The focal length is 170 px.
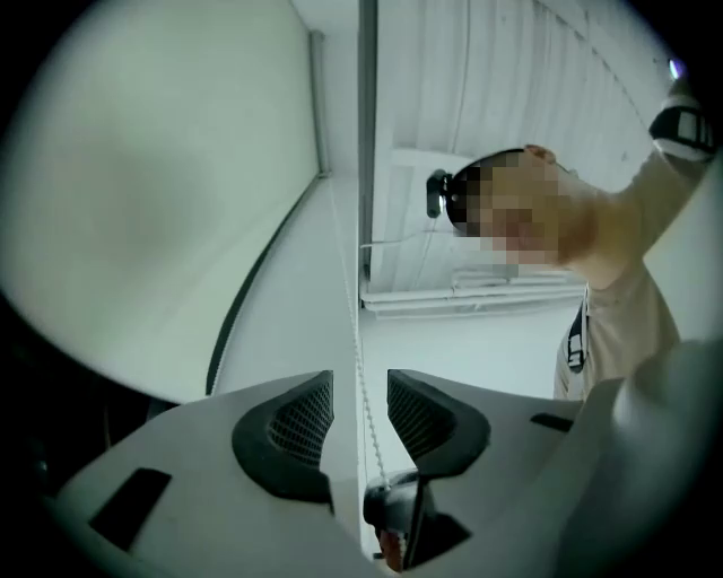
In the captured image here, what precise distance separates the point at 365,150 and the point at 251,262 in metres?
1.187

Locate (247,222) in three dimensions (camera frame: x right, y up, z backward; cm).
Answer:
(-24.5, 14.1, -31.3)

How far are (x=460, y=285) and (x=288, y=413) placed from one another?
6.791 ft

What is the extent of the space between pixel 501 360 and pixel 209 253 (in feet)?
8.679

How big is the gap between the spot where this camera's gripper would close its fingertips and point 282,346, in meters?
0.211

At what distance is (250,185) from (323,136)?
700mm

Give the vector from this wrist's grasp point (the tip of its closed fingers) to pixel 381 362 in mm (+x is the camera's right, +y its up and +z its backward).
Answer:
(185, -736, -1615)

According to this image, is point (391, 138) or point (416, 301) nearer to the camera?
point (391, 138)

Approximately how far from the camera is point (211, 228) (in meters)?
0.216

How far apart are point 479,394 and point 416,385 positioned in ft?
0.106

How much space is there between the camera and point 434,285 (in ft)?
7.218

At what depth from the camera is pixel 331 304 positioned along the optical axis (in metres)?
0.314

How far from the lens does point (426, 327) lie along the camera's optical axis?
79.22 inches

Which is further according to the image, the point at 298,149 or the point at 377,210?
the point at 377,210

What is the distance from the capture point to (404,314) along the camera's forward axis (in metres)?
2.050

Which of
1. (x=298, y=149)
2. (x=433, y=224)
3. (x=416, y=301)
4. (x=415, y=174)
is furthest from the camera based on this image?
(x=416, y=301)

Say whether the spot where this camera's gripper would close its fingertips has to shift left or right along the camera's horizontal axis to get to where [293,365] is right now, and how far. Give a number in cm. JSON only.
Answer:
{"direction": "left", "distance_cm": 11.6}

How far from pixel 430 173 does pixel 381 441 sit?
2285 millimetres

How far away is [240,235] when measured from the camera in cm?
29.2

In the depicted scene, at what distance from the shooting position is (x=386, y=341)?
1.894m

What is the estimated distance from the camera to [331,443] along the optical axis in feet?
0.566

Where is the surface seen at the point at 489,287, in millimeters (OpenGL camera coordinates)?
(1527, 16, -1793)

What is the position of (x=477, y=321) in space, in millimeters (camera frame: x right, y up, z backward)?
(1556, -445, -2065)

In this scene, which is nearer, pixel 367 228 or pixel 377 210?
pixel 377 210

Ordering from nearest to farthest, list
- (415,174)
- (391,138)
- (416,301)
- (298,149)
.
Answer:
(298,149)
(391,138)
(415,174)
(416,301)

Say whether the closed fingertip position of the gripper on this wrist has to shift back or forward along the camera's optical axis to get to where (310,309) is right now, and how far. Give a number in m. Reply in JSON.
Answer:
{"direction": "forward", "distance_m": 0.197}

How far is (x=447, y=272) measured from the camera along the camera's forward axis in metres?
2.018
